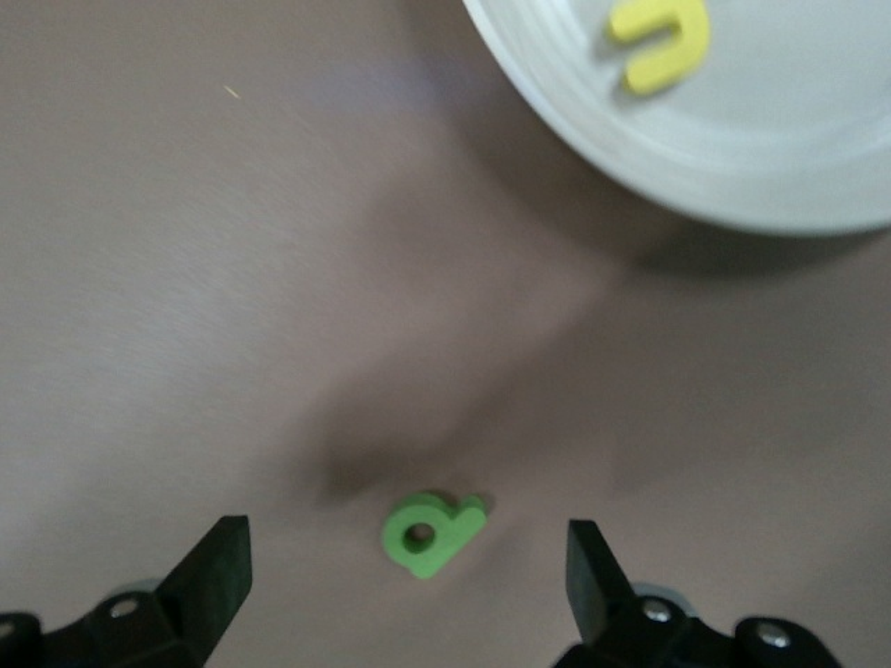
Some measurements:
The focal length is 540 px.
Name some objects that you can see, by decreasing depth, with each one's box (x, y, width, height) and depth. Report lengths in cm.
1. green letter toy: [381, 493, 106, 86], 17.4 cm
2. white plate: [465, 0, 426, 234], 15.1 cm

